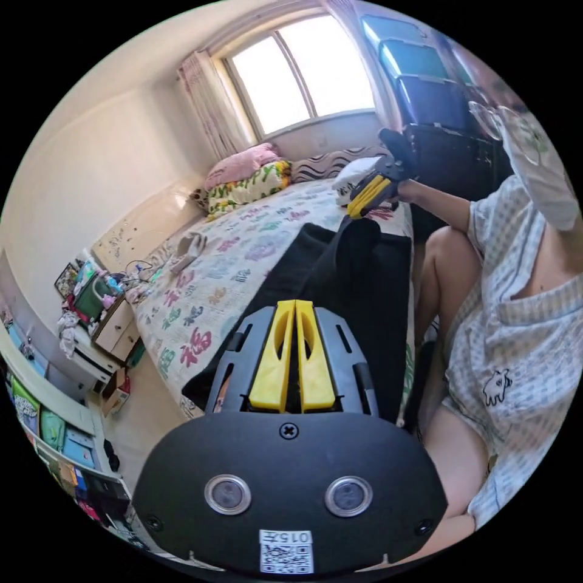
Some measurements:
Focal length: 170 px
Please tell me the depth of point column 179, row 170 as seen from the camera. Answer: The distance between the camera and point column 179, row 170 comes out to 1.722m.
Can you tell me whether point column 351, row 284 or point column 145, row 308 is closer to the camera? Answer: Comparing how far point column 351, row 284 and point column 145, row 308 are from the camera, the nearer is point column 351, row 284.
Say how far point column 351, row 284 is from point column 331, row 164. Answer: Measured point to point, point column 351, row 284 and point column 331, row 164 are 1.500m apart.
In this image, is point column 187, row 293 over 1.3m away from the camera? Write 1 for yes and 0 for no. Answer: 0
